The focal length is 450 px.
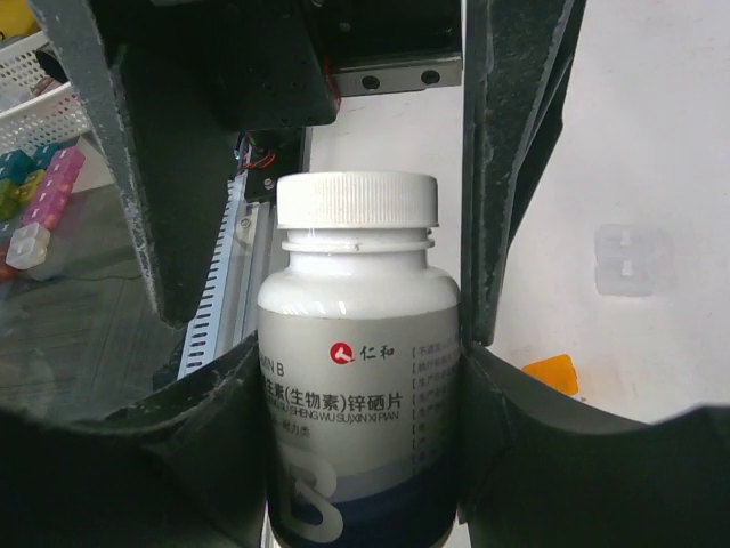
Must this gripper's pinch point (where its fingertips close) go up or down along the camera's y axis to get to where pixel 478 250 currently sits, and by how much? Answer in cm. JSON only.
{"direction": "up", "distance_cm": 2.3}

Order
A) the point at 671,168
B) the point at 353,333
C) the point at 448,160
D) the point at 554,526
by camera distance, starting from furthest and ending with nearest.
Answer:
the point at 448,160, the point at 671,168, the point at 353,333, the point at 554,526

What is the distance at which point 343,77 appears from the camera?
14.6 centimetres

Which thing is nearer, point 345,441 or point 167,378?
point 345,441

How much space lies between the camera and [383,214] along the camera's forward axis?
9.4cm

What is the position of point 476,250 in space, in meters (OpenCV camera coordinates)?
(0.024, -0.006, 0.098)

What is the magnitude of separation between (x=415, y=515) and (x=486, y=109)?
88 millimetres

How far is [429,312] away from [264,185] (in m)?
0.47

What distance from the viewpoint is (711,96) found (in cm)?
43.3

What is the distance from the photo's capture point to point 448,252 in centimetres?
42.3

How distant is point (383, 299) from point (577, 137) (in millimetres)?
441

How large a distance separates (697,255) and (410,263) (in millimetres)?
367

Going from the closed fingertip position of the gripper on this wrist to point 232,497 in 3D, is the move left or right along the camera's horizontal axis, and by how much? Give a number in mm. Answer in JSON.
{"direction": "left", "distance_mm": 26}

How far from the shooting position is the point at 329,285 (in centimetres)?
9.4

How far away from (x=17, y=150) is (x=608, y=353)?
32.82 inches

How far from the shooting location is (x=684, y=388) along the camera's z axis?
0.31m

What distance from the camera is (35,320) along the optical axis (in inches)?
21.09

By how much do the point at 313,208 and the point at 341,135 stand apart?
1.586 feet

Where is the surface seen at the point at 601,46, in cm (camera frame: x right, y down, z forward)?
(27.2, -26.7, 50.9)

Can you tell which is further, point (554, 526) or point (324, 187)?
point (324, 187)

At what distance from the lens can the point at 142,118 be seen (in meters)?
0.11

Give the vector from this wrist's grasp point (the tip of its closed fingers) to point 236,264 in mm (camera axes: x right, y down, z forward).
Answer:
(-143, -32, 342)

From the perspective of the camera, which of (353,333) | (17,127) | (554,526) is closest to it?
(554,526)

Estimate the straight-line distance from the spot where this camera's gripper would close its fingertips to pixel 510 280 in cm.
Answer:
27.4

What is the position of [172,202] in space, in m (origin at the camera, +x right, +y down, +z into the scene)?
(-0.054, -0.021, 0.124)

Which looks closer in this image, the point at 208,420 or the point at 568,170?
the point at 208,420

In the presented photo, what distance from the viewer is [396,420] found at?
0.307 ft
